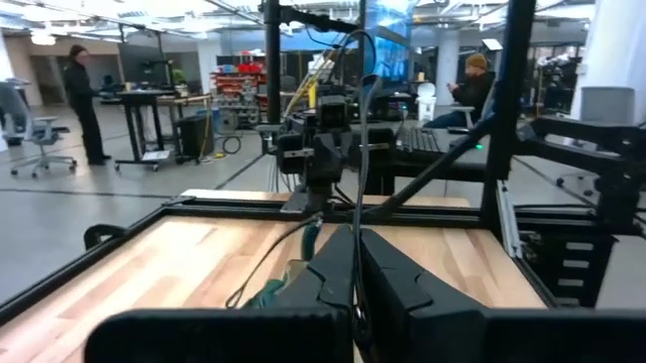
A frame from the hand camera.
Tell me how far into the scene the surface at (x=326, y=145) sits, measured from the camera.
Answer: 0.50 meters.
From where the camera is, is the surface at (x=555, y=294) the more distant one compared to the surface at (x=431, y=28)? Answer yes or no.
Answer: No.
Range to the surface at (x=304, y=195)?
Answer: 0.80 meters.
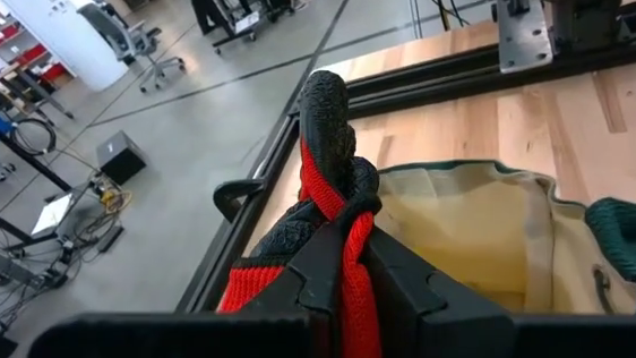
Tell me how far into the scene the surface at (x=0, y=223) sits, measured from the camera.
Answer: 2.53 meters.
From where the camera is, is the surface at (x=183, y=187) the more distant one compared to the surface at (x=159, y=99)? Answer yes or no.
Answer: No.
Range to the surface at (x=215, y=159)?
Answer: 2.50 meters.
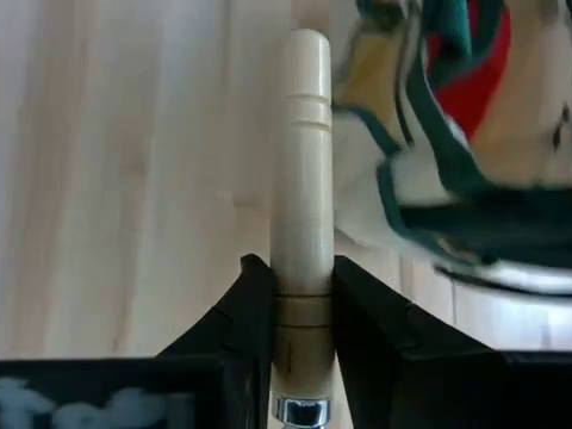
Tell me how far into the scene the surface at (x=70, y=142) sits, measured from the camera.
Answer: 0.23 meters.
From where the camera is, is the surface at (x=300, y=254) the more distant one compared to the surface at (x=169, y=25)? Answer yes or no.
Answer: No.
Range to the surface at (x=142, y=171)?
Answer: 0.24 meters.
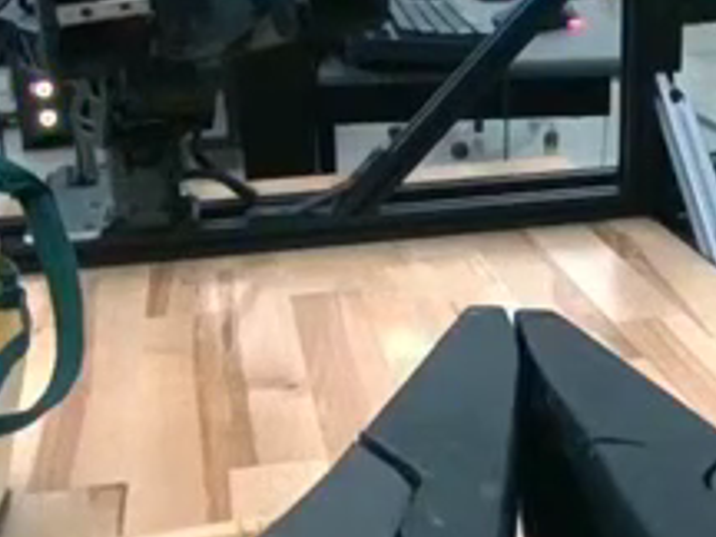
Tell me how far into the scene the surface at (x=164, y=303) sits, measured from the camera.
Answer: 0.57 meters.
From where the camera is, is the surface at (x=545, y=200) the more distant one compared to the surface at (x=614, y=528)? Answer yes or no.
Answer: Yes.
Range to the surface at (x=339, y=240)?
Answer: 0.65 meters.
